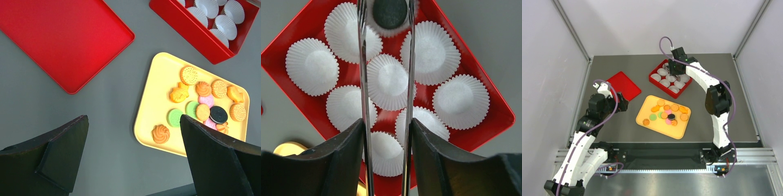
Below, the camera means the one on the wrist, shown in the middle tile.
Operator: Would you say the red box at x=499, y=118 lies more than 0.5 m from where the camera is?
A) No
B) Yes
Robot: A
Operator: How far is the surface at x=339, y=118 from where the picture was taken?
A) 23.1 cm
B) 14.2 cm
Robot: A
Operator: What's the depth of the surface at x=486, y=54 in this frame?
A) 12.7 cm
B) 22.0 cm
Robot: B
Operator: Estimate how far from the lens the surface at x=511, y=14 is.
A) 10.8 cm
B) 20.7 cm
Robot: B
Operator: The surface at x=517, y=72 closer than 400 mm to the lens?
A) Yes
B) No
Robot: A
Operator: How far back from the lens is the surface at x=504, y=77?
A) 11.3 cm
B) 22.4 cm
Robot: B
